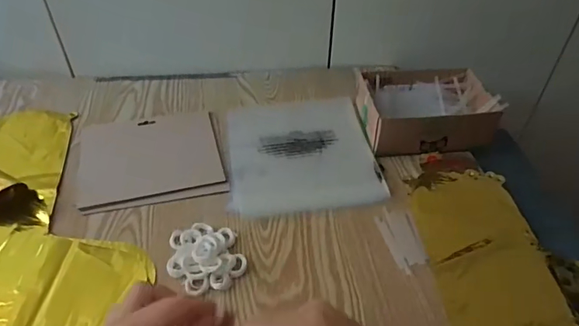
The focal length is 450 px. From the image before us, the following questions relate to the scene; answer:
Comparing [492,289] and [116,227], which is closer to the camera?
[492,289]

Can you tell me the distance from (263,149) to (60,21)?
0.41m

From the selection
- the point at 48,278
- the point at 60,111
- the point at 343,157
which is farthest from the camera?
the point at 60,111

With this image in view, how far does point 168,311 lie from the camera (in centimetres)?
26.7

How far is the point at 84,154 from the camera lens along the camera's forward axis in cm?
65.5

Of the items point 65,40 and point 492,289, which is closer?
point 492,289

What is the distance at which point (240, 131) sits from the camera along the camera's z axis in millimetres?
700

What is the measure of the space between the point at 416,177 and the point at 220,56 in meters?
0.42

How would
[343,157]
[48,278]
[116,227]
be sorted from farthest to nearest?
[343,157]
[116,227]
[48,278]

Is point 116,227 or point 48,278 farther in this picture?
point 116,227

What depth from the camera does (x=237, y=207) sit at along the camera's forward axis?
0.59 m

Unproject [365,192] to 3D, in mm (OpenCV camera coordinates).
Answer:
(104, 40, 606)

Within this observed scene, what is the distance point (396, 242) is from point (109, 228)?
36.0 centimetres

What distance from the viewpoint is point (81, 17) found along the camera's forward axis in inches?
29.14

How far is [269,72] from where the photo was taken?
2.735 feet

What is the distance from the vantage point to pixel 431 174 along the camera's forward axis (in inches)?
25.49

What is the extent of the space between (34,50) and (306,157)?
0.80 metres

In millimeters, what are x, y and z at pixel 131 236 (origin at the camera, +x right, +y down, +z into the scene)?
(-196, 91, 556)

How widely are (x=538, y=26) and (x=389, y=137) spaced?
48.7cm

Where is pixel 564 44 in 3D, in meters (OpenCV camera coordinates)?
(0.543, -0.234, 0.883)

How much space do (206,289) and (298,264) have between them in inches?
4.29

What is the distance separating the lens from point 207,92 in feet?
2.56

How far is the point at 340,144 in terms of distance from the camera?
2.211 feet
